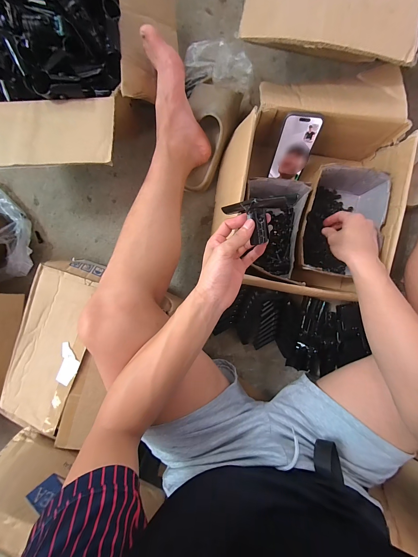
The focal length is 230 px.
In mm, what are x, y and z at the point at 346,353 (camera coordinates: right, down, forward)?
(316, 173, 542)

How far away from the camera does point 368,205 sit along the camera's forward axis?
1.669 feet

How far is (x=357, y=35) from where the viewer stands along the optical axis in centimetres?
38.9

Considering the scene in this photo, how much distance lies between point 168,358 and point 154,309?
0.327 feet

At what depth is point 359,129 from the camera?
17.79 inches

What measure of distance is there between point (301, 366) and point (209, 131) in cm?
57.8

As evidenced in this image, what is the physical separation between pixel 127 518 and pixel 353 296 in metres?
0.443

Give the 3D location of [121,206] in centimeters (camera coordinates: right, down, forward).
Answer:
(-21.3, -17.6, 57.3)

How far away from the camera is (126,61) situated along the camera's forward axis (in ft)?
1.410

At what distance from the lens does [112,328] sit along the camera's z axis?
1.134 feet

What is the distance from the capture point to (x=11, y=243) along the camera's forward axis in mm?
531

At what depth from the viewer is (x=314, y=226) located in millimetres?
547

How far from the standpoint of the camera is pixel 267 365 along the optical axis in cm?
58.1

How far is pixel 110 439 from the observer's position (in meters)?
0.289

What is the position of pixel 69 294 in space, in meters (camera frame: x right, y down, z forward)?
(-0.266, 0.030, 0.448)

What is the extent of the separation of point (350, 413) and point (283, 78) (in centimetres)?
73.5

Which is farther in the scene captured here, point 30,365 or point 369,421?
point 30,365

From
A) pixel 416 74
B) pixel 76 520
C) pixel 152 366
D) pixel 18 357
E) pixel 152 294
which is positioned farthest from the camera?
pixel 416 74

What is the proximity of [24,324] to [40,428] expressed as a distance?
206 millimetres

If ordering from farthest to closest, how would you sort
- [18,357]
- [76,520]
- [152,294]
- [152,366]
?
[18,357], [152,294], [152,366], [76,520]

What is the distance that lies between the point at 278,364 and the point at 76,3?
783 millimetres

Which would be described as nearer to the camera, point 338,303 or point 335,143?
point 335,143

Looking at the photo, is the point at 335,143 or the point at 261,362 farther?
the point at 261,362
